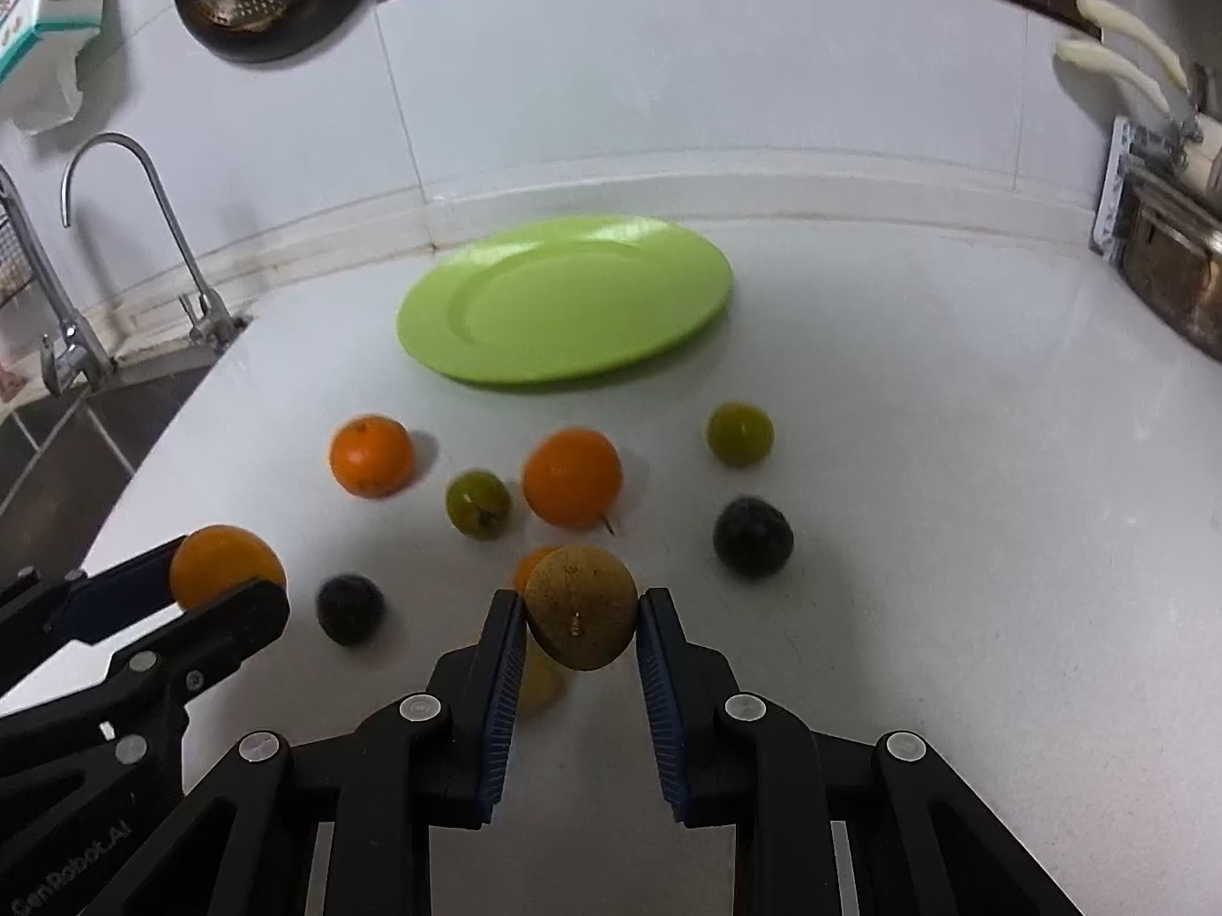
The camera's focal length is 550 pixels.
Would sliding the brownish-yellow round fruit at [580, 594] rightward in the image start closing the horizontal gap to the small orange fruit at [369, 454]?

no

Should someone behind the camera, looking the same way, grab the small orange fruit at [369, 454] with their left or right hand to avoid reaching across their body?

left

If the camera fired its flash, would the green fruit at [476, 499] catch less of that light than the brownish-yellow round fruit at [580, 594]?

yes

